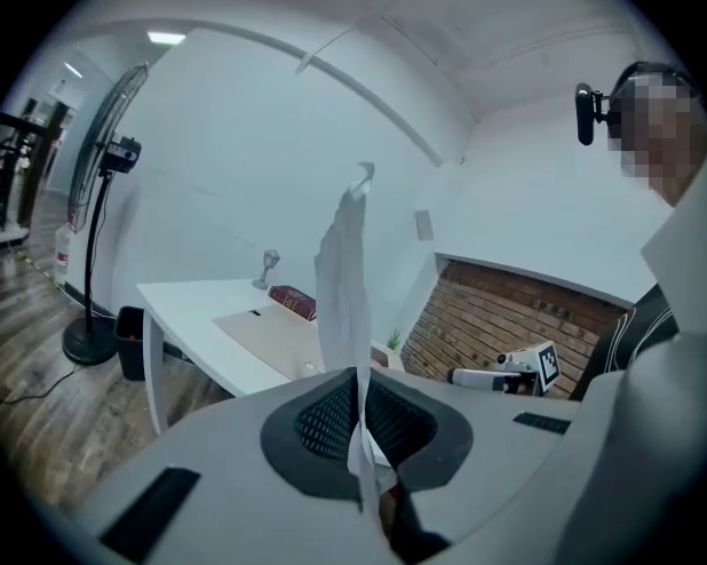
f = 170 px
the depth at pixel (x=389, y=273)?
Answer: The distance from the camera to pixel (x=389, y=273) is 47.6 inches.
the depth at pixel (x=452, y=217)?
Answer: The distance from the camera to pixel (x=452, y=217) is 44.7 inches.
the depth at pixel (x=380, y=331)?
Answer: The distance from the camera to pixel (x=380, y=331) is 50.1 inches.
